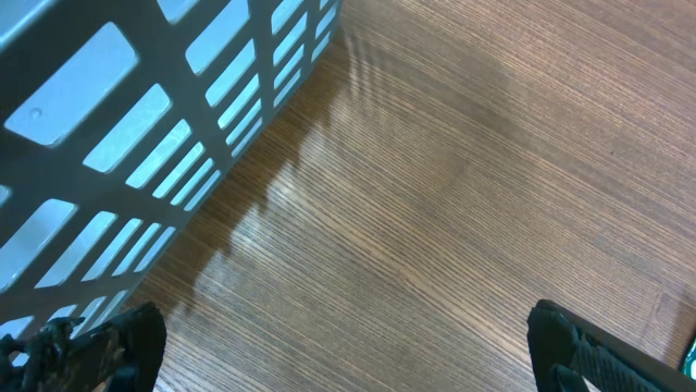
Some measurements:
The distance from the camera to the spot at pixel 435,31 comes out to 27.6 cm.
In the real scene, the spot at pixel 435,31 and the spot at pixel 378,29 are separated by 4.5 cm, point to point.
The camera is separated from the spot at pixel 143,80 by 8.1 cm.
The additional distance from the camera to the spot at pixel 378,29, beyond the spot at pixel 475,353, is 4.8 cm.
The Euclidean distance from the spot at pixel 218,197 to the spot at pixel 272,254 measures 5.2 cm.
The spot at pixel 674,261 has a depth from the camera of 25.1 cm.
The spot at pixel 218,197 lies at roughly 23.0 cm from the camera.
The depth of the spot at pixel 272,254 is 22.5 cm.
